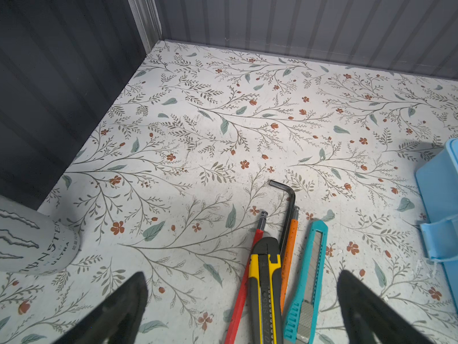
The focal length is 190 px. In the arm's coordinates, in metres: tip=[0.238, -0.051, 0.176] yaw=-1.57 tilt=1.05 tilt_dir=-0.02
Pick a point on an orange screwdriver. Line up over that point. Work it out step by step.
Orange screwdriver: at (291, 238)
Where the gripper would land: (234, 299)
Offset right in the picture ≈ 0.077 m
Offset up in the picture ≈ 0.066 m
Picture right, in the arm's axes = (cos(yaw), sin(yaw)) = (cos(-1.57), sin(-1.57)) = (0.001, -1.000)
Picture up, in the arm's axes = (-sin(yaw), cos(yaw)) = (1.000, 0.001)
Move = offset right * picture right + offset up * picture up = 0.077 * (0.001, -1.000) + 0.066 * (1.000, 0.001) = (0.066, -0.077) m
New position = tip + move = (0.238, -0.051) + (0.066, -0.077) = (0.304, -0.128) m
Length of the move = sqrt(0.066^2 + (-0.077)^2) = 0.101 m
Lined up to begin with (within 0.02 m)? 0.101 >= 0.02, so no
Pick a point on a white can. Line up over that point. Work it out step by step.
White can: at (16, 240)
Where the gripper would land: (234, 299)
Offset right in the picture ≈ -0.205 m
Offset up in the picture ≈ 0.043 m
Picture right, in the arm's axes = (cos(yaw), sin(yaw)) = (cos(-1.57), sin(-1.57)) = (0.001, -1.000)
Picture up, in the arm's axes = (-sin(yaw), cos(yaw)) = (1.000, 0.001)
Move = offset right * picture right + offset up * picture up = -0.205 * (0.001, -1.000) + 0.043 * (1.000, 0.001) = (0.043, 0.205) m
New position = tip + move = (0.238, -0.051) + (0.043, 0.205) = (0.281, 0.154) m
Length of the move = sqrt(0.043^2 + 0.205^2) = 0.209 m
Lined up to begin with (within 0.02 m)? 0.209 >= 0.02, so no
